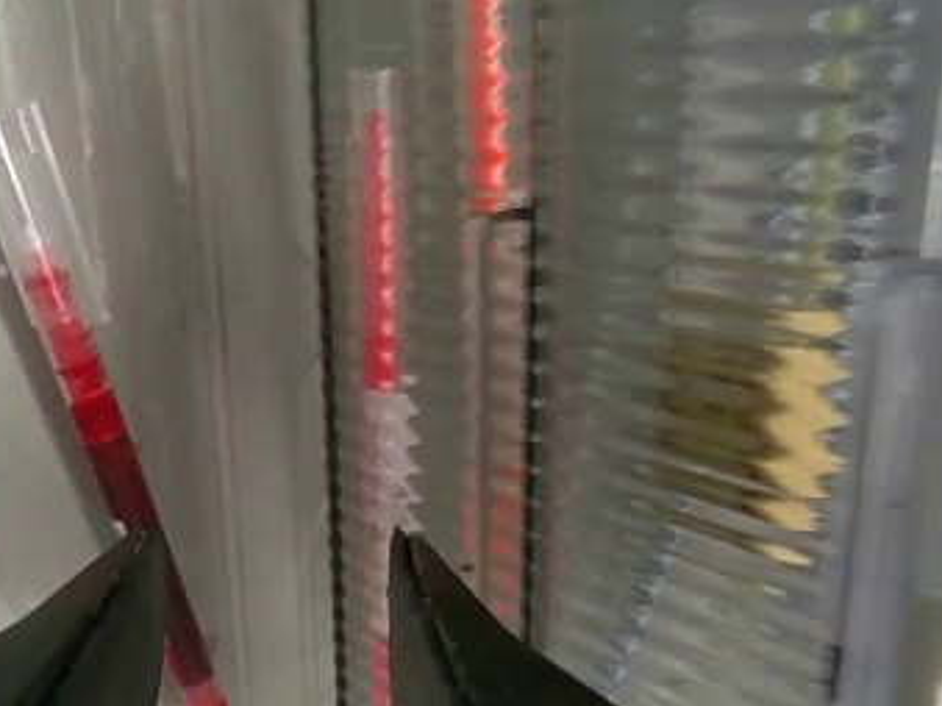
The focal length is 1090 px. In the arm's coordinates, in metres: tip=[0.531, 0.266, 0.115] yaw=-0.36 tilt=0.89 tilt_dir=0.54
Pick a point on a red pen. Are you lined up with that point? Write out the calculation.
Red pen: pixel (6, 154)
Going straight down, the gripper lands at: (12, 432)
Error right in the picture ≈ 0.001 m
Error up in the picture ≈ 0.055 m
Picture right, in the arm's axes = (cos(yaw), sin(yaw)) = (cos(-0.36), sin(-0.36)) = (0.936, -0.352)
Picture up, in the arm's axes = (-sin(yaw), cos(yaw)) = (0.352, 0.936)
Move = error right × picture right + error up × picture up = 0.001 × (0.936, -0.352) + 0.055 × (0.352, 0.936) = (0.020, 0.051) m
New position = tip + move = (0.531, 0.266) + (0.020, 0.051) = (0.551, 0.317) m
Distance to move = √(0.020² + 0.051²) = 0.055 m
Lined up (within 0.02 m)? 0.055 ≥ 0.02, so no
